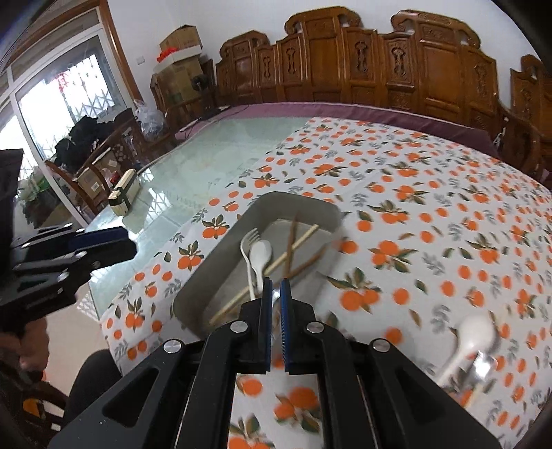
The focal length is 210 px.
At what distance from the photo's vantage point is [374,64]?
2.629 feet

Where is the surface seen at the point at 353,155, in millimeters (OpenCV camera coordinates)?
(168, -166, 415)

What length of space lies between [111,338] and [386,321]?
40.2 centimetres

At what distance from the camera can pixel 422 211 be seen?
10.79 inches

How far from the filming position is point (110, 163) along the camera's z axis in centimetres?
114.3

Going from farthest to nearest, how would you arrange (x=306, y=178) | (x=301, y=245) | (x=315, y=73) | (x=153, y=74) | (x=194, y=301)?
(x=153, y=74) → (x=315, y=73) → (x=306, y=178) → (x=301, y=245) → (x=194, y=301)

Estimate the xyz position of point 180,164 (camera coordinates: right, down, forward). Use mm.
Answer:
(-315, -227, 634)

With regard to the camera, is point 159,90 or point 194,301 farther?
point 159,90

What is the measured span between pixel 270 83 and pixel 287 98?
206 mm

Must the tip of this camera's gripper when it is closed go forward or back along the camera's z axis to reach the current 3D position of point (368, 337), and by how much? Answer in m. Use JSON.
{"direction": "forward", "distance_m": 0.058}

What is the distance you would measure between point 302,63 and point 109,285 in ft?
4.95

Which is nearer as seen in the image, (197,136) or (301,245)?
(301,245)

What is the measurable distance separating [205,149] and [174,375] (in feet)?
2.40

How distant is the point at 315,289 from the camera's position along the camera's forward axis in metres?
0.24

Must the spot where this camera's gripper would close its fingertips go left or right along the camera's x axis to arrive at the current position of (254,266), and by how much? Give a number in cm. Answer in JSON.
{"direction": "left", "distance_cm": 2.6}

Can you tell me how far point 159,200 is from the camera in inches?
19.89

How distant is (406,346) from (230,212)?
0.34 meters

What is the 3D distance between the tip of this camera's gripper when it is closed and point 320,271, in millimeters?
136

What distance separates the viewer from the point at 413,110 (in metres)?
0.82

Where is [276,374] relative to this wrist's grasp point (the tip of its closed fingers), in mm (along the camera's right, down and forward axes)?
(0, 109, 55)

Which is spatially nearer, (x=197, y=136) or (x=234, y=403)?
(x=234, y=403)

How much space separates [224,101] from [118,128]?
3.593ft

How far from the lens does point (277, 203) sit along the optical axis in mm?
304

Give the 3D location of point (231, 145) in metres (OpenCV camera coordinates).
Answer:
(-0.136, -0.275, 0.621)

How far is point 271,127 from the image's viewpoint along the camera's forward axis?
64.3 centimetres

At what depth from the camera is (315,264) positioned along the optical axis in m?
0.26

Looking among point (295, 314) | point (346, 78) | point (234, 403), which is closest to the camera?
point (295, 314)
